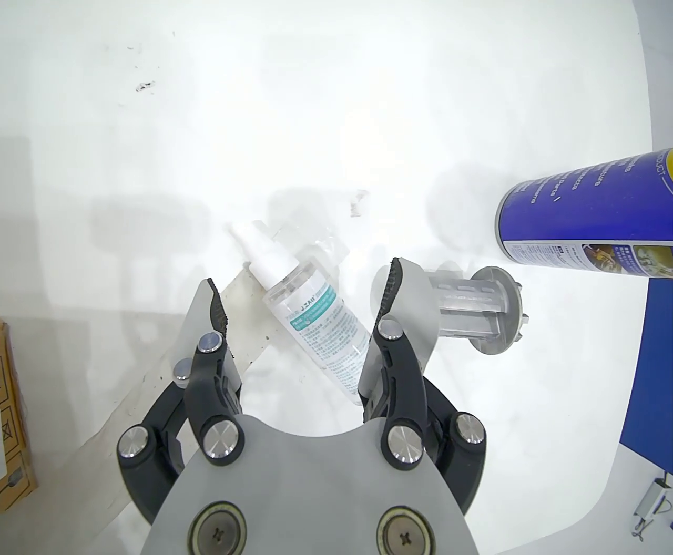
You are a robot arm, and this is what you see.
**Question:** Depth of the flanged metal spool at (488, 315) from the viewer (centimeters)?
**Answer:** Roughly 15.7 centimetres

**Question:** Is the spot at pixel (48, 127) more distant from the camera than 10 centimetres? Answer yes or no.
**Answer:** Yes

**Question:** Which is at less depth: the spot at pixel (563, 443) or the spot at pixel (153, 370)?
**Answer:** The spot at pixel (153, 370)

**Question:** From this vantage point, how far off is the spot at pixel (427, 165) (centimeters)?
**Answer:** Roughly 17.8 centimetres

**Question:** How far does the spot at pixel (190, 252) lie from the point of view of this shot (centimeters)?
**Answer:** Roughly 17.0 centimetres

**Question:** So how far away from us is the spot at pixel (222, 285) in this picture (centimeters)?
**Answer:** Roughly 17.5 centimetres

